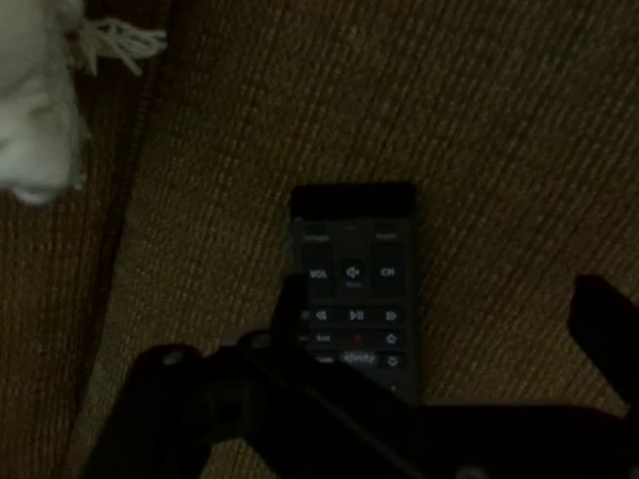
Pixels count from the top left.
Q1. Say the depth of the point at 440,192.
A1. 0.175 metres.

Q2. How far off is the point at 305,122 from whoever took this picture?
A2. 0.180 metres.

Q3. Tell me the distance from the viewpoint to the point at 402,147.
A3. 0.174 metres.

